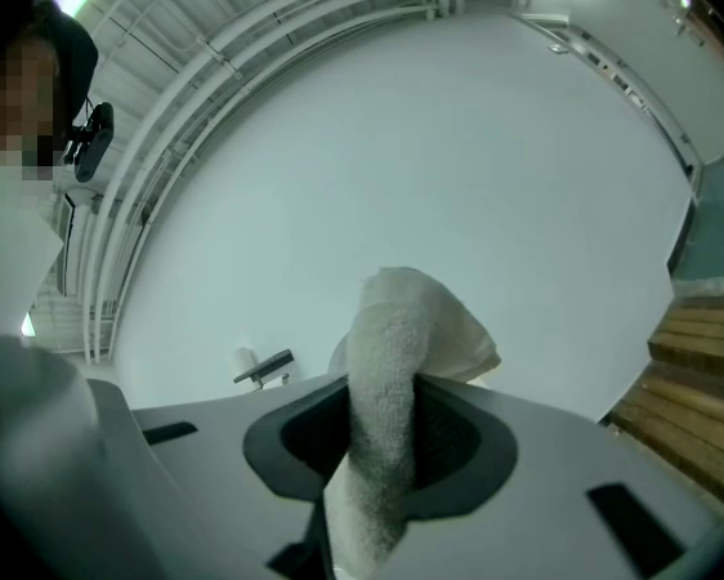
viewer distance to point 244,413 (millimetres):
59
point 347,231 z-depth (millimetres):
688
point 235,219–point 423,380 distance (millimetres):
1102
